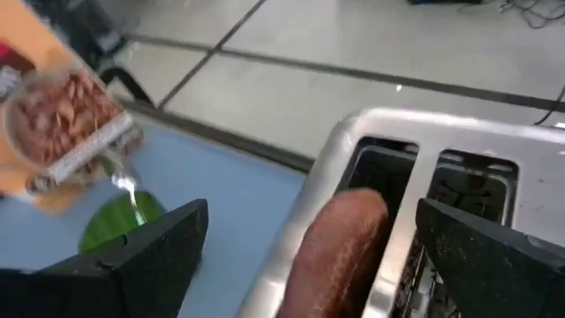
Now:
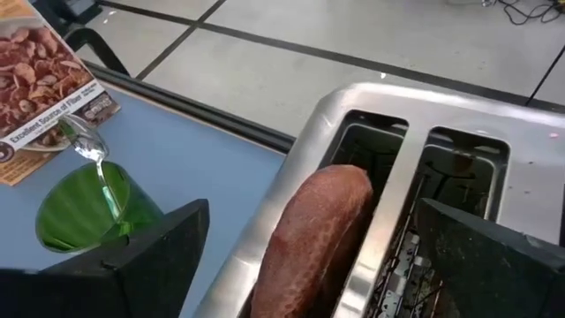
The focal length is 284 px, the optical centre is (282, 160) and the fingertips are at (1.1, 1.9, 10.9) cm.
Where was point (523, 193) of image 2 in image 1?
[535, 209]
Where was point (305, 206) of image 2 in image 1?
[324, 230]
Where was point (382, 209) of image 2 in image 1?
[398, 230]
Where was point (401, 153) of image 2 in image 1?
[413, 175]
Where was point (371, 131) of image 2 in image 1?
[383, 154]
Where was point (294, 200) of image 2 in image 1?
[314, 225]
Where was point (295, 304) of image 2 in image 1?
out of view
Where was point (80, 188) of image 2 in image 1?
[116, 216]
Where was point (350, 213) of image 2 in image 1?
[366, 235]
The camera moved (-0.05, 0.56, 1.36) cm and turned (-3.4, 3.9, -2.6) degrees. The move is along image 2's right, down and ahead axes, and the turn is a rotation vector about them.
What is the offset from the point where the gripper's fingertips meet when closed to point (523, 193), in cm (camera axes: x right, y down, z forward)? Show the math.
In image 1: (535, 209)
Lens distortion: small
Corrected for the turn = (535, 209) rotated by (3.4, -3.9, 2.6) degrees = (498, 200)
Parallax in x = 498 - 523 = -25 px
Pixels from centre = 498 - 282 = 216 px
Depth = (focal length × move right - pixels from centre × move ahead) / parallax = (284 × (-0.05) - 216 × 1.36) / (-25) = (-14.2 - 293.76) / (-25) = -307.96 / (-25) = 12.3 cm
Right of the camera ≈ 10.6 cm
Down from the camera ≈ 1.4 cm
Offset = (right, down, depth) - fingertips = (10.6, 1.4, 12.3) - (1.1, 1.9, 10.9) = (9.5, -0.5, 1.4) cm
Between the fingers? no
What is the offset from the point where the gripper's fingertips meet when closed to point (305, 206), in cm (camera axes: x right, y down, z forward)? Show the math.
In image 1: (324, 230)
Lens distortion: small
Corrected for the turn = (324, 230) rotated by (3.4, -3.9, 2.6) degrees = (301, 213)
Parallax in y = 213 - 206 = 7 px, too small to triangulate
Depth ≈ 11.7 cm
Right of the camera = (x - centre x) × depth / focal length = (305 - 282) × 11.7 / 284 = 0.9 cm
Down from the camera = (y - centre y) × depth / focal length = (206 - 160) × 11.7 / 284 = 1.9 cm
Offset = (right, down, depth) - fingertips = (0.9, 1.9, 11.7) - (1.1, 1.9, 10.9) = (-0.2, 0.0, 0.8) cm
Between the fingers? maybe
